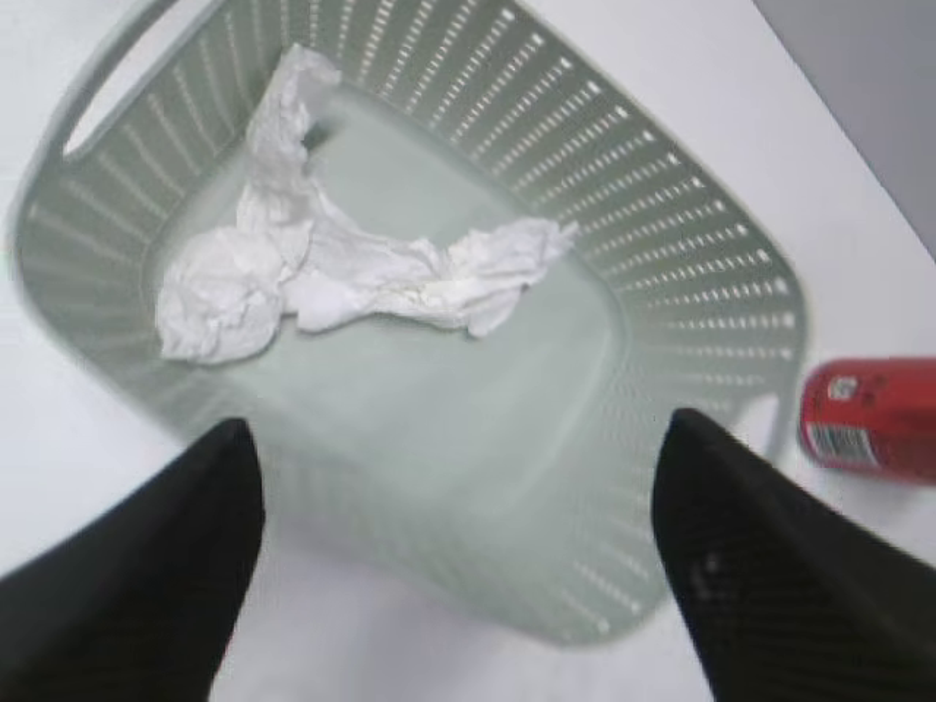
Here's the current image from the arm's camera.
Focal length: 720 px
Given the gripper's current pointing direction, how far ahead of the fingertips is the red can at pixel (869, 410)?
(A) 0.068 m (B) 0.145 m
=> (B) 0.145 m
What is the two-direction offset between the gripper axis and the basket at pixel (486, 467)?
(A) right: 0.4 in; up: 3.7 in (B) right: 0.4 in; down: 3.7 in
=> (B) right: 0.4 in; down: 3.7 in
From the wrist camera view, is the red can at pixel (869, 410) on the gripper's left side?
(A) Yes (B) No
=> (B) No
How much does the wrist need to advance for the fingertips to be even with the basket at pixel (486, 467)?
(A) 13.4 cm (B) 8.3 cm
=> (A) 13.4 cm
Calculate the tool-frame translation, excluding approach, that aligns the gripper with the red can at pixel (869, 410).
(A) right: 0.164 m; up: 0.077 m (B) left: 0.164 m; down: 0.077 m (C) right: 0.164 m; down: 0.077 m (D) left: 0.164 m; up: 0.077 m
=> (C) right: 0.164 m; down: 0.077 m
